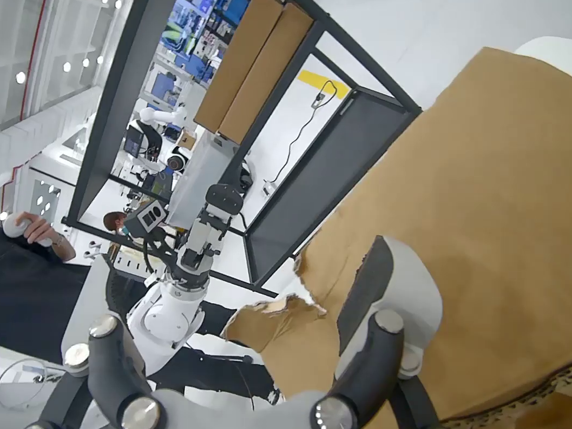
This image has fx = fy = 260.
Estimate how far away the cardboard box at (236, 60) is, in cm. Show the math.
Physical size ≈ 6.4 cm
Edge pixels: (224, 54), (250, 68)
Size in the image = √((250 - 224)² + (68 - 54)²) = 30 px
Distance from the camera = focal length × physical size / size in the image = 260 × 6.4 / 30 = 55.5 cm
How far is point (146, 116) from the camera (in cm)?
195.9
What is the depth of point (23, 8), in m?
3.335
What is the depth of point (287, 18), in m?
0.526
